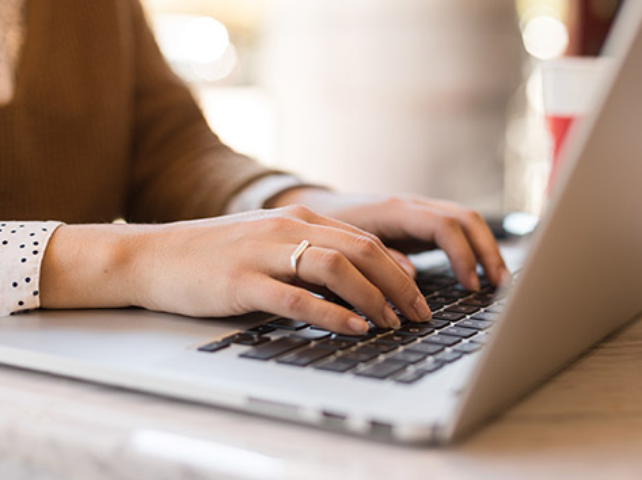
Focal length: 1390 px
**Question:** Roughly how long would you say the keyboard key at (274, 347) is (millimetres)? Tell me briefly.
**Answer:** Estimated 39 millimeters.

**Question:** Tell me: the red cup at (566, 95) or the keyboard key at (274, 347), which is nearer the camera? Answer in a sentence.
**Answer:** The keyboard key is closer to the camera.

